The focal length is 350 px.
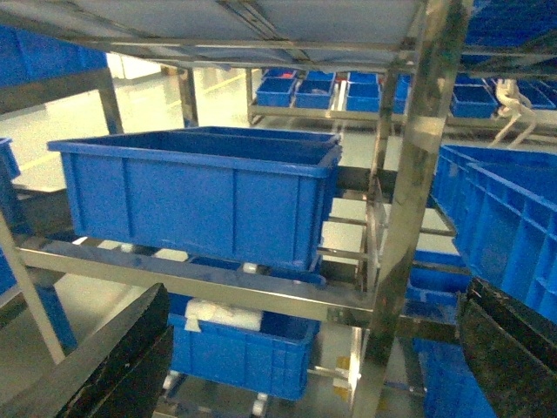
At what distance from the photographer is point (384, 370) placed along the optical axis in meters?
0.54

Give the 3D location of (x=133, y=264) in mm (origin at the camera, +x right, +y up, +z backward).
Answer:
(-250, -78, -582)

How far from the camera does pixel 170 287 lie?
568mm

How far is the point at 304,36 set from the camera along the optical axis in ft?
1.85

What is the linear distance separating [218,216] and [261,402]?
0.50 m

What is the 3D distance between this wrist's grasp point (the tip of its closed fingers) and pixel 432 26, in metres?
0.32

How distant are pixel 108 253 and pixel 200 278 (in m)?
0.19

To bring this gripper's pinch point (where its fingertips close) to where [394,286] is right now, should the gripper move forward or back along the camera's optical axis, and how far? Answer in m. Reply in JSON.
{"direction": "forward", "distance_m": 0.362}

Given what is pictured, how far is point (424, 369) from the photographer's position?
1.14 meters

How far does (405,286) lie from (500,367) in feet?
1.30

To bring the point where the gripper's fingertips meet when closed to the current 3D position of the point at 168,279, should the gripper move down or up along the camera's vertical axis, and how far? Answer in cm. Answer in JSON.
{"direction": "down", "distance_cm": 7.6}

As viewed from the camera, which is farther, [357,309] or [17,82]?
[17,82]

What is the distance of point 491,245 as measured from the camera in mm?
538

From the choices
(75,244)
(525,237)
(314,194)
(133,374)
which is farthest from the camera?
(75,244)

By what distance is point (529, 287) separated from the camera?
398 millimetres

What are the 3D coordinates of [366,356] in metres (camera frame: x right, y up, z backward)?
(0.125, -0.213, -0.533)

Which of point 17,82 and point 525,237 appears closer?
point 525,237

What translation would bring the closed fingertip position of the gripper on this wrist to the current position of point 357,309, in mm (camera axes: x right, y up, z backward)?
(95, -109, -399)

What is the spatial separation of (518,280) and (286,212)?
1.040ft

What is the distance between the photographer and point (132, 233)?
62.0 cm

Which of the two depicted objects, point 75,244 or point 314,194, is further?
point 75,244

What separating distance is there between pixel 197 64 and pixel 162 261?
0.68 meters

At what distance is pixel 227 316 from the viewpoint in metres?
0.80

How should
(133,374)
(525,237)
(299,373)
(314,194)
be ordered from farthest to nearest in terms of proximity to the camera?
(299,373) → (314,194) → (525,237) → (133,374)

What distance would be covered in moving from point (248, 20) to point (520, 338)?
20.12 inches

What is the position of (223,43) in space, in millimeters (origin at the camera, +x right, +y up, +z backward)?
(-109, 311, -625)

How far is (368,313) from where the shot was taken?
1.629 ft
